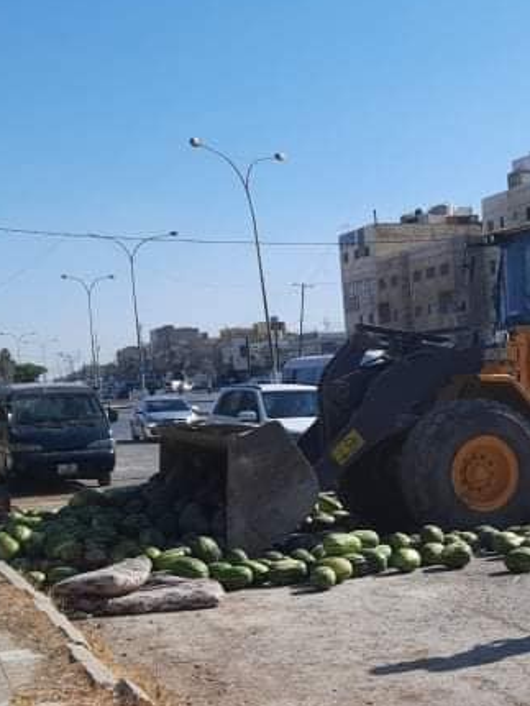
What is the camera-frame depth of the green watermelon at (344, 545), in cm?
860.2
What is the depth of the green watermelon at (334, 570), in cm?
817.2
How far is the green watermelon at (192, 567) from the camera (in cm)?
812.5
